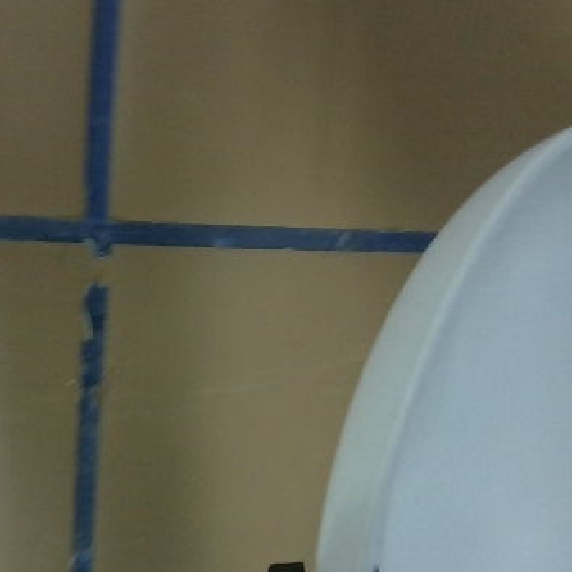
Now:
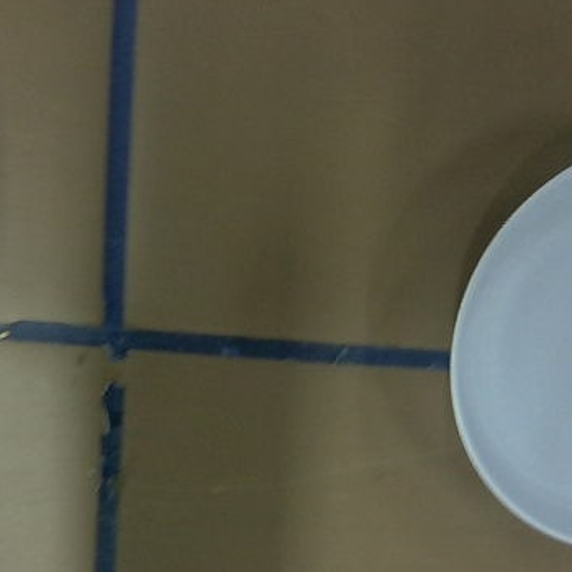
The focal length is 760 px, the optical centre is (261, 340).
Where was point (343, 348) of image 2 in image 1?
[343, 234]
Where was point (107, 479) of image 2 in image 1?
[88, 388]
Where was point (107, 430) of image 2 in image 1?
[88, 335]
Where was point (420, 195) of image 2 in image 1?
[429, 66]
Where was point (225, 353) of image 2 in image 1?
[218, 246]
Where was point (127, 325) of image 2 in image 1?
[110, 217]
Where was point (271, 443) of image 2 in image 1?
[266, 340]
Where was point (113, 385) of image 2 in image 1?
[96, 286]
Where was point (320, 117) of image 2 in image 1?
out of view
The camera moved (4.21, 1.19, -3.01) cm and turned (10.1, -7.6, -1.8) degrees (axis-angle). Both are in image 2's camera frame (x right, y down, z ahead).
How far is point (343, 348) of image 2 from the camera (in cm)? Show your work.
In image 1: (343, 234)
Lens distortion: small
Without the rotation = (343, 234) rotated by (-10.1, 7.6, 1.8) degrees = (447, 372)
Disparity in x = 447 - 343 = 104 px
Pixels from centre = 447 - 261 = 186 px
Depth = (focal length * move right - pixels from centre * move ahead) / disparity = (760 * 4.21 - 186 * (-3.01)) / 104 = (3199.6 - (-559.86)) / 104 = 3759.46 / 104 = 36.1 cm
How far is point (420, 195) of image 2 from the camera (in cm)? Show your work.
In image 1: (429, 66)
Lens distortion: small
Without the rotation = (429, 66) rotated by (-10.1, 7.6, 1.8) degrees = (535, 209)
Disparity in x = 535 - 420 = 115 px
Pixels from centre = 535 - 261 = 274 px
Depth = (focal length * move right - pixels from centre * move ahead) / disparity = (760 * 4.21 - 274 * (-3.01)) / 115 = (3199.6 - (-824.74)) / 115 = 4024.34 / 115 = 35.0 cm
